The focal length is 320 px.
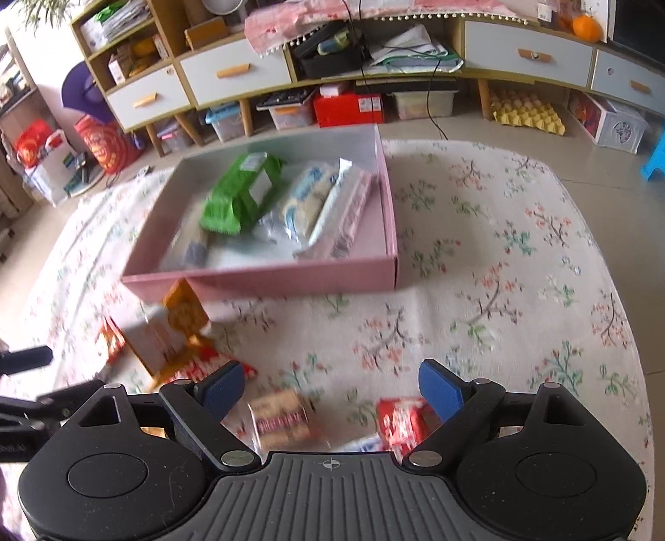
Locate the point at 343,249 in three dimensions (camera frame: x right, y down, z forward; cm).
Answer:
(0.9, -1.8, 27.0)

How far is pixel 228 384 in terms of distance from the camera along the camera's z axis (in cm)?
10.8

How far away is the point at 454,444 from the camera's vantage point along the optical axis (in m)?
0.059

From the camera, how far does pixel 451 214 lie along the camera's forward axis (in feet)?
0.982

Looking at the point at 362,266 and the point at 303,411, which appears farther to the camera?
the point at 362,266

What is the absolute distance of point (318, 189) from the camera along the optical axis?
320 mm

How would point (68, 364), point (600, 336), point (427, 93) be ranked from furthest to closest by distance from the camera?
point (427, 93)
point (68, 364)
point (600, 336)

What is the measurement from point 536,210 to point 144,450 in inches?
14.21

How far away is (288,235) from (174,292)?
115 millimetres

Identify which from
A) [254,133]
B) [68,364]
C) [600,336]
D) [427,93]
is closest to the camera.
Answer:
[600,336]

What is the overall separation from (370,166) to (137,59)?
1.249 metres

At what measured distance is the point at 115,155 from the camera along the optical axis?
120.8cm

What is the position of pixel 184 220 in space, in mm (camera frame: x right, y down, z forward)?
(-163, -57, 327)

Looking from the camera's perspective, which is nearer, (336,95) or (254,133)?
(336,95)

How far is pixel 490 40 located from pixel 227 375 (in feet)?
3.528

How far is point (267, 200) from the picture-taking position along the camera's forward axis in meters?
0.345

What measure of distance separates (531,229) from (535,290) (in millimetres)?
74

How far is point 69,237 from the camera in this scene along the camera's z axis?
419 mm

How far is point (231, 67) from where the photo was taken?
87.5 centimetres

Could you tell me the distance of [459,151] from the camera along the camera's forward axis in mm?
359

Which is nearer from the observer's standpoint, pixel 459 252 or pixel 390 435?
pixel 390 435

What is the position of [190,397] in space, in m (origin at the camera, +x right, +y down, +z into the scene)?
(-0.040, 0.035, 0.079)

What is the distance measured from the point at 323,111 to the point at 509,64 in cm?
65.0
